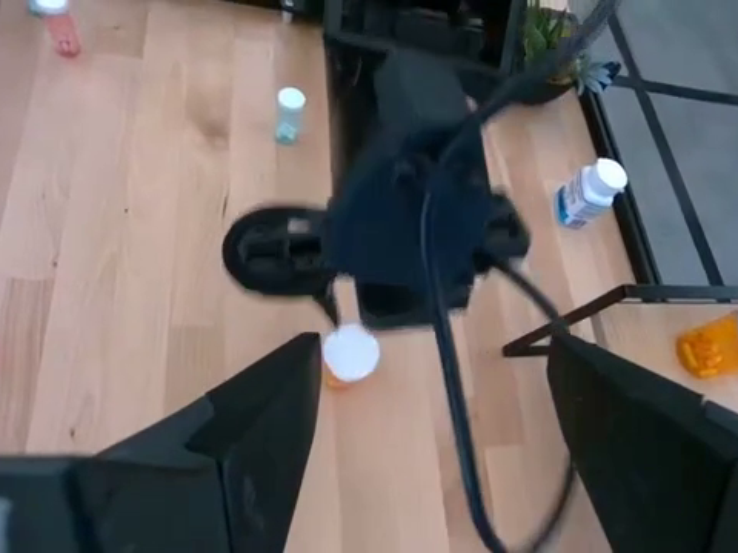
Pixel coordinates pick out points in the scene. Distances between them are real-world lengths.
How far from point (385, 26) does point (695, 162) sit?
241.0cm

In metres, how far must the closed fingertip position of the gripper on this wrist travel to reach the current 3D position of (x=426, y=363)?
0.386

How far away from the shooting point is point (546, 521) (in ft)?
1.484

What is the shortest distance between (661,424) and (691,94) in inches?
111.60

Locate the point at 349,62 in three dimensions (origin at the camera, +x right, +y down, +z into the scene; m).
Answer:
(-0.008, -0.087, 0.202)

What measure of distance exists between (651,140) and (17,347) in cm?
234.6

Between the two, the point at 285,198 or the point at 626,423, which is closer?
the point at 626,423

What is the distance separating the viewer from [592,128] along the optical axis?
68.0 cm

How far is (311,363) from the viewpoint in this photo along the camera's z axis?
9.6cm

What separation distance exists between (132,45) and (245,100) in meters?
0.134

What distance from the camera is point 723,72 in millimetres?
2453

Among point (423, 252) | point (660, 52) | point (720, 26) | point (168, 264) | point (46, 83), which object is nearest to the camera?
point (423, 252)

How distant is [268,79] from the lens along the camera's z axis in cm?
57.8

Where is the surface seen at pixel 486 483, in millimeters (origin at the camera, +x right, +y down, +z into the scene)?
(109, 191, 454)

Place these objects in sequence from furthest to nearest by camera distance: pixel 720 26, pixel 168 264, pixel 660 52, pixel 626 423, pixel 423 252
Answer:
pixel 720 26, pixel 660 52, pixel 168 264, pixel 423 252, pixel 626 423

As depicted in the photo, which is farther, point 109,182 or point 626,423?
point 109,182

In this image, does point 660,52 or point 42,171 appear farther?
point 660,52

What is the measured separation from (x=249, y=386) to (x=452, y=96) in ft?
0.414

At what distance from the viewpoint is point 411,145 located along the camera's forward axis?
16.4cm

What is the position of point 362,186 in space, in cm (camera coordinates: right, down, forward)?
(-0.2, -3.1, 17.2)

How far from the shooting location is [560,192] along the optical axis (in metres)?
0.607

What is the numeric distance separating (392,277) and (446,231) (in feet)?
0.103

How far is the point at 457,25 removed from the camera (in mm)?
200

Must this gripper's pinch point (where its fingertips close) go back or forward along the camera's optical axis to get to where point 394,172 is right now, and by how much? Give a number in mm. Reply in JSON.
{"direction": "forward", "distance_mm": 61}

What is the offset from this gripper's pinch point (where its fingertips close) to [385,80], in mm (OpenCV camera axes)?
(-9, -88, 67)

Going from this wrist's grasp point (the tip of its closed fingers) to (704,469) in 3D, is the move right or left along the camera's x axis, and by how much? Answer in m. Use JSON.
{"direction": "right", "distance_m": 0.026}

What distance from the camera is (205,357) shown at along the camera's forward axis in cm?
43.8
